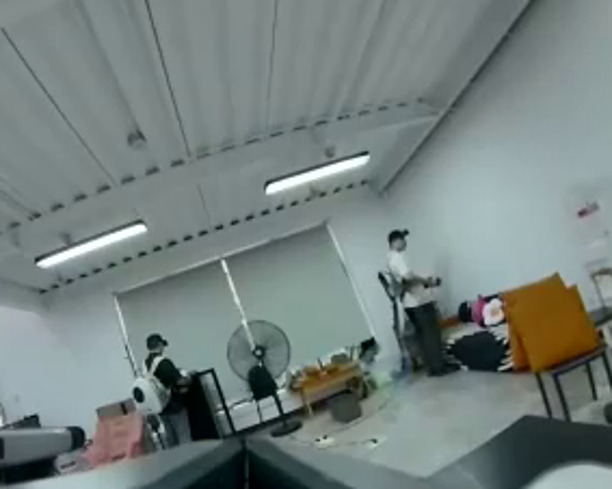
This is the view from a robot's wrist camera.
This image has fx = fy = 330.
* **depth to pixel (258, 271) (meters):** 4.79
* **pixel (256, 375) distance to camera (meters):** 4.12
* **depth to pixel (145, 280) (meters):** 4.35
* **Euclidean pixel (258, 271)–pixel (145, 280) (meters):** 1.68
